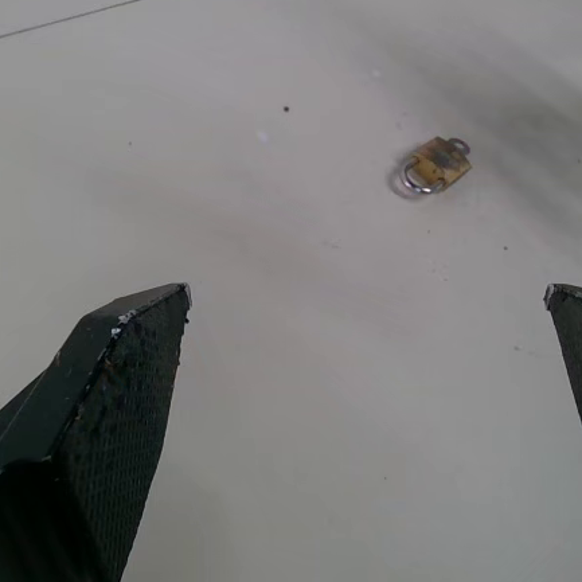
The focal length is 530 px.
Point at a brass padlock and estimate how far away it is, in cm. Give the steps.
Position in the image: (437, 167)
Edges: (418, 147), (448, 188)
Size in pixels = √((448 - 418)² + (188 - 147)²) = 51 px
Actual size ≈ 2.4 cm
Depth = focal length · actual size / size in pixels = 530 · 2.4 / 51 = 24.9 cm
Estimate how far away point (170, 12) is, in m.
0.258
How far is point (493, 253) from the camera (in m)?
0.227
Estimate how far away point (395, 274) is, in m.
0.206
